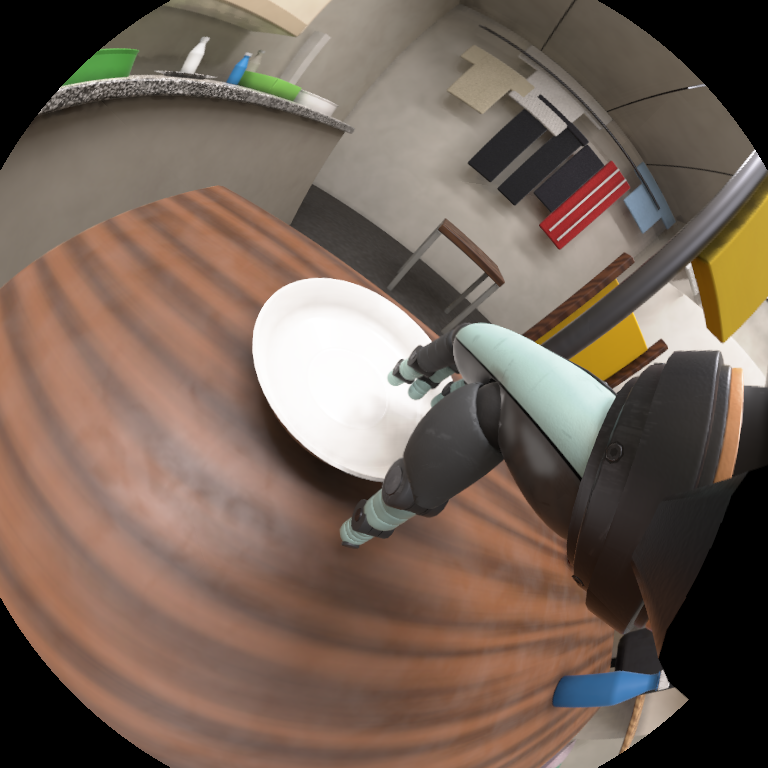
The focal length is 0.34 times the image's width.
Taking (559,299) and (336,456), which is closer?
(336,456)

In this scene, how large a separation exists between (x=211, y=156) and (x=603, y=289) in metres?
1.407

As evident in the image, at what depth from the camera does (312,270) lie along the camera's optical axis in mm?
288

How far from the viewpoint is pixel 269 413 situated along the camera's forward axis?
0.173 meters

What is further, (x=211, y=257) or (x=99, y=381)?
(x=211, y=257)

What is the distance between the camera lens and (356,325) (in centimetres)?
25.4

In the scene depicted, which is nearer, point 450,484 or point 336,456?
point 450,484

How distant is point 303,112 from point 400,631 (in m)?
1.500

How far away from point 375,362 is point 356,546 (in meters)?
0.169

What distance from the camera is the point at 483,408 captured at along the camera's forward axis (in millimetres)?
73

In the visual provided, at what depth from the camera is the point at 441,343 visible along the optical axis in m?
0.135

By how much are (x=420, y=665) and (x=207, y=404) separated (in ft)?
0.817

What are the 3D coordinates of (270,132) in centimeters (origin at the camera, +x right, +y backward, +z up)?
(-48.7, -69.1, 107.8)

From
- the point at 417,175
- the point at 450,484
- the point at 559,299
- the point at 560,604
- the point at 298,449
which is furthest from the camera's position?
the point at 559,299

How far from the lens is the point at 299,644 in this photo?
3.80 inches

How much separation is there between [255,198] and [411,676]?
165.5cm

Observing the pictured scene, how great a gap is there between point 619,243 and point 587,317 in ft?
11.304

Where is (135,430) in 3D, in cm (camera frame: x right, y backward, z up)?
(-14.9, -10.7, -2.8)

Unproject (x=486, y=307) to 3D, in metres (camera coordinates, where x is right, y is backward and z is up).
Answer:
(1.273, -3.029, 0.950)

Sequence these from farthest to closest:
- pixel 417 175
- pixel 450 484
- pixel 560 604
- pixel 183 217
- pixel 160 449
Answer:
pixel 417 175, pixel 560 604, pixel 183 217, pixel 160 449, pixel 450 484

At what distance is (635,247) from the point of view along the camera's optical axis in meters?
1.817

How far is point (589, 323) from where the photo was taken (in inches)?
7.53

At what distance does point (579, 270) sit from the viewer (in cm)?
232.0
